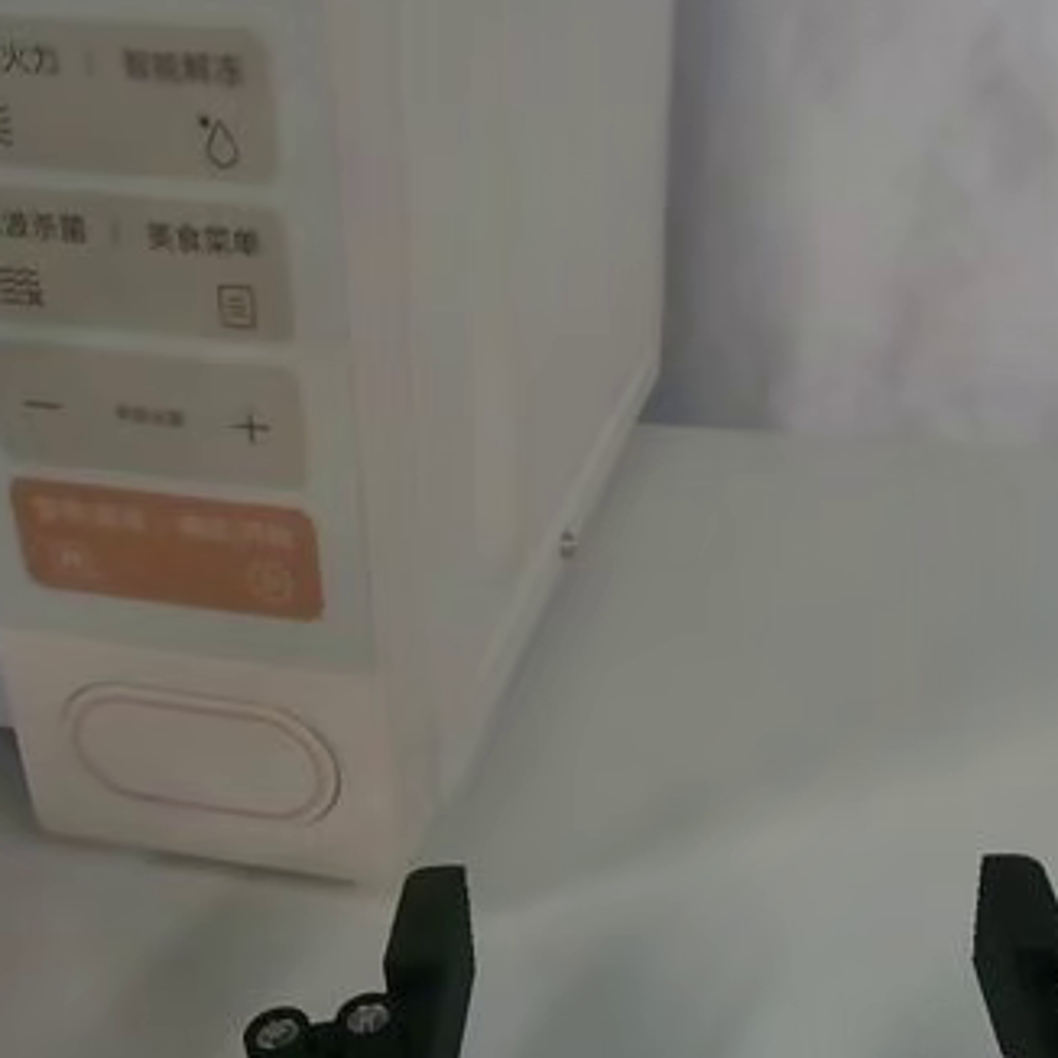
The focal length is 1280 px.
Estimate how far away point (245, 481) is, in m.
0.219
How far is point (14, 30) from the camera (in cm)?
19.1
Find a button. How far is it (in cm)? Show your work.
Position in the image: (157, 744)
Endpoints: (69, 731), (338, 777)
Size in the image = √((338 − 69)² + (777 − 731)²) = 273 px
Physical size ≈ 5.6 cm
Depth = focal length × physical size ÷ size in the image = 1280 × 5.6 ÷ 273 = 26.3 cm
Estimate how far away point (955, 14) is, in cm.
49.4
